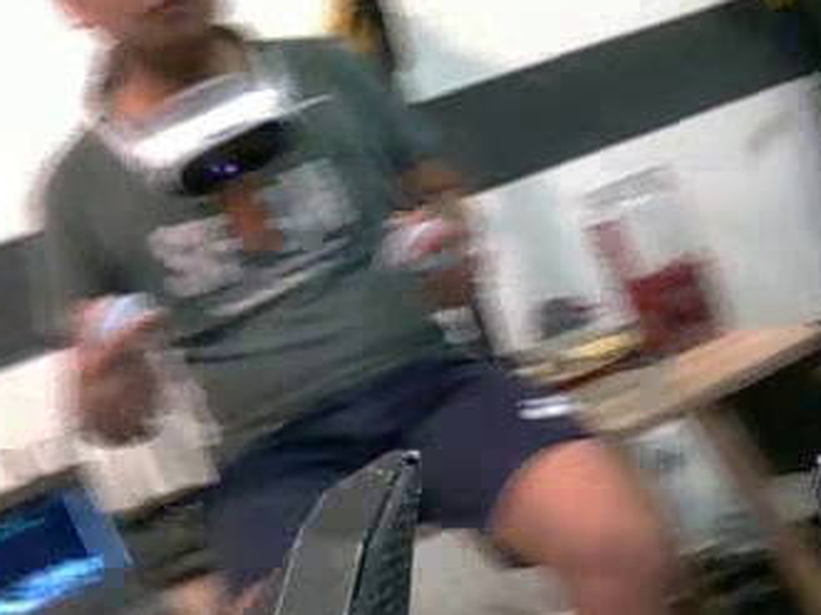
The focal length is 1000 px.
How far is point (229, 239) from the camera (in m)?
1.04
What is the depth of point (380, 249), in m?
1.10
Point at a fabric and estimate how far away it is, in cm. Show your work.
Position in the image: (474, 420)
Opposite edges: (211, 506), (574, 413)
Size in the image = sqrt((574 - 211)^2 + (506 - 413)^2) = 375 px
True size: about 37.0 cm
Distance = focal length * true size / size in the image = 1000 * 37.0 / 375 = 98.7 cm
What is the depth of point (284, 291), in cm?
104.9
